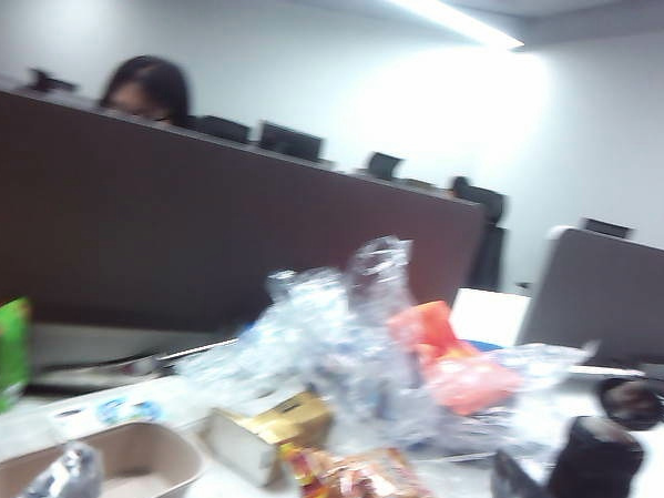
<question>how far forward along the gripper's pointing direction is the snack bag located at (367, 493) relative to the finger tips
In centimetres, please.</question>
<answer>25.7 centimetres</answer>
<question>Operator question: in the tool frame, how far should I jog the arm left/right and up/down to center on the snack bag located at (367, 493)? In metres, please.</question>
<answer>right: 0.034 metres, down: 0.347 metres</answer>
